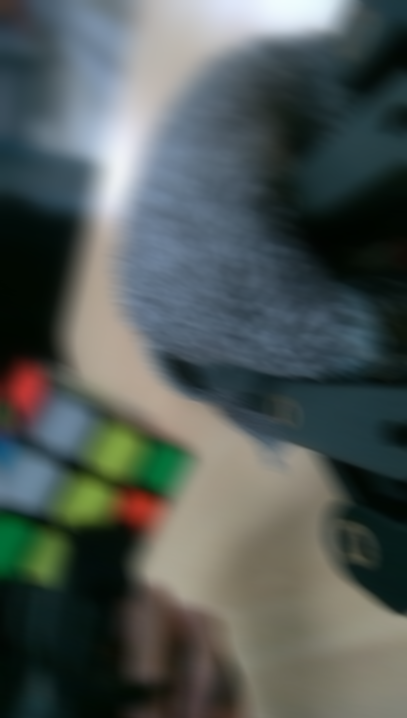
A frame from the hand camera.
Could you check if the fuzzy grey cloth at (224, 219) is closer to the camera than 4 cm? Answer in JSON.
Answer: {"value": false}
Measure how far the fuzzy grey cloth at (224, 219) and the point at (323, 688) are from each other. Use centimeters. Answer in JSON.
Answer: {"value_cm": 28.4}
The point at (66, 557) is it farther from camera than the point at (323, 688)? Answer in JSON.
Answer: {"value": false}
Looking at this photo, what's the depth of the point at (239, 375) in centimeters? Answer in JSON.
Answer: {"value_cm": 8.9}
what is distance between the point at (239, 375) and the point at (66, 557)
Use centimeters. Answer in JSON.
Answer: {"value_cm": 7.4}
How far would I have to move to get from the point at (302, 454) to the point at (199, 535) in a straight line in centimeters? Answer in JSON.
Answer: {"value_cm": 15.6}
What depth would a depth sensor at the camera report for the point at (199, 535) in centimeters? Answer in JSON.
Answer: {"value_cm": 32.7}
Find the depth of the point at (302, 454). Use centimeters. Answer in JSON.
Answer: {"value_cm": 22.5}
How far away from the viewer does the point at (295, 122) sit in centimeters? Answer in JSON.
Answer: {"value_cm": 7.5}
